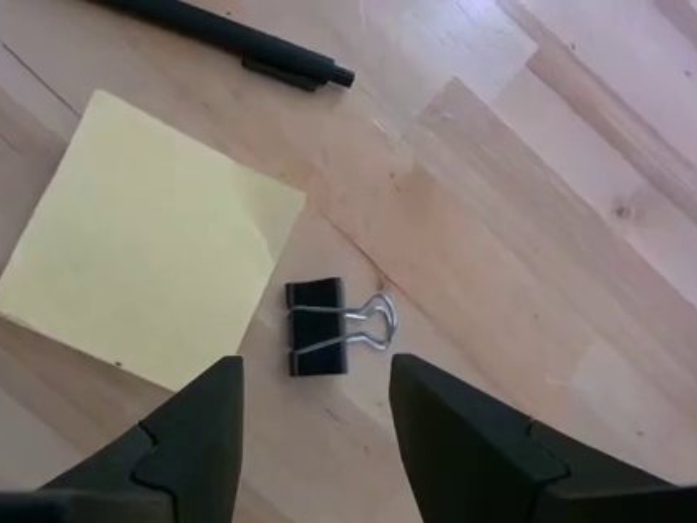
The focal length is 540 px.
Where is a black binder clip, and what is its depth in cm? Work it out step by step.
Location: (318, 312)
Edges: (340, 279), (344, 372)
Size in pixels = sqrt((344 - 340)**2 + (372 - 279)**2) = 93 px
Physical size ~ 3.2 cm
Depth = focal length * physical size / size in pixels = 540 * 3.2 / 93 = 18.6 cm
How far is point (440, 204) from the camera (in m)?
0.211
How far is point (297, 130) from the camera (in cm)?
20.1
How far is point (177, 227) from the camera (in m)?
0.172
